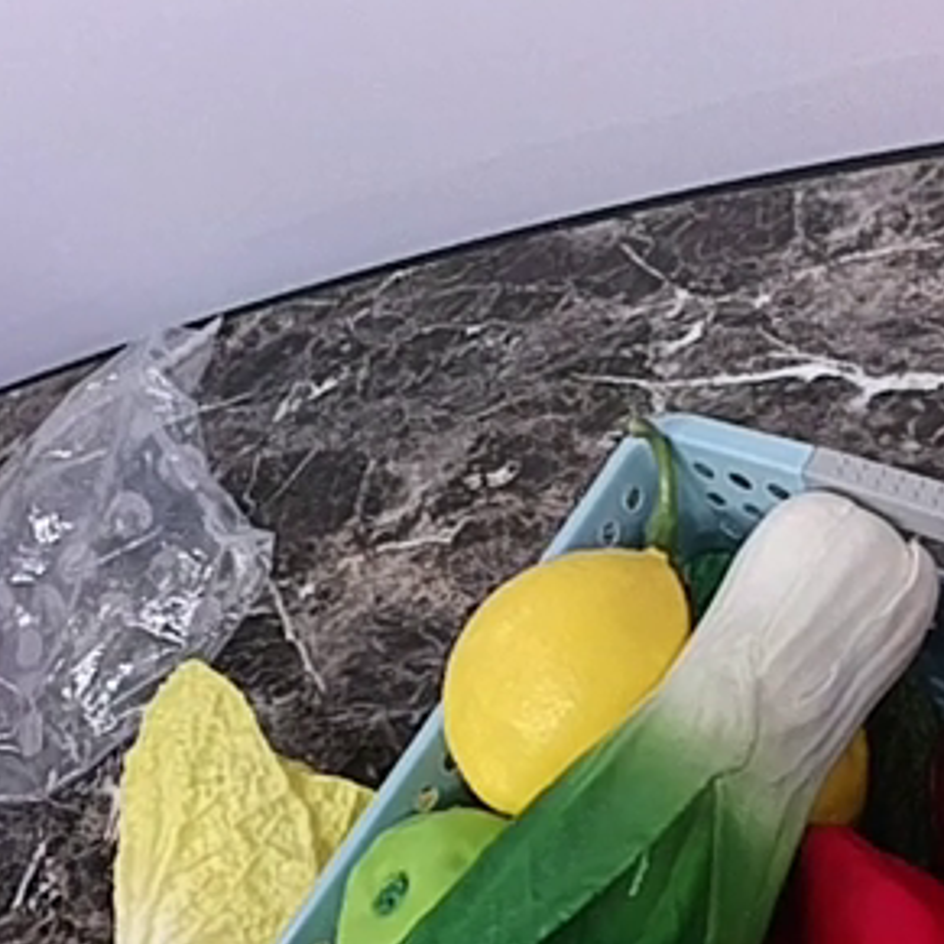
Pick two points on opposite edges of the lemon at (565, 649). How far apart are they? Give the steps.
True size ≈ 8.1 cm
Edges: (451, 750), (665, 562)
Size in pixels = √((665 − 451)² + (750 − 562)²) = 285 px
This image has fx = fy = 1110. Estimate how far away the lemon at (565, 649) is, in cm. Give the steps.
Distance from the camera = focal length × true size / size in pixels = 1110 × 8.1 / 285 = 31.5 cm
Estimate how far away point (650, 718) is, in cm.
26.8
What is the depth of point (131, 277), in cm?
73.7
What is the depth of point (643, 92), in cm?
52.0
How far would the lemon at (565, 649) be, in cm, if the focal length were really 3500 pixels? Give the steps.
Distance from the camera = focal length × true size / size in pixels = 3500 × 8.1 / 285 = 99.5 cm
